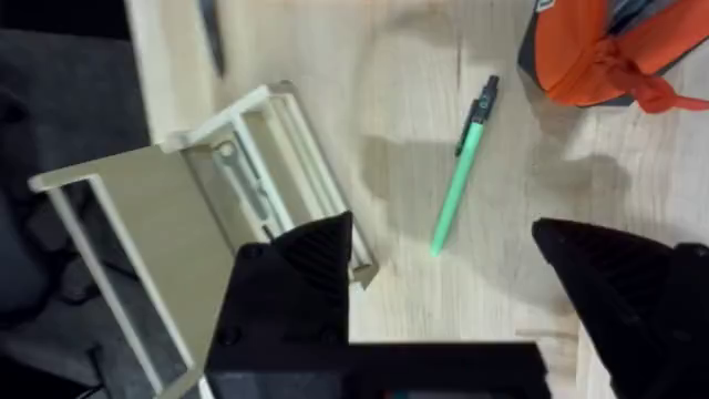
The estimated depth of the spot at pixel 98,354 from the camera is 89.1 inches.
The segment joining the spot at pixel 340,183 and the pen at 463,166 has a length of 4.3 inches.
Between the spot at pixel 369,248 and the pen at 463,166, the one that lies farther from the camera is the spot at pixel 369,248.
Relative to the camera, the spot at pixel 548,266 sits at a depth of 12.2 inches.
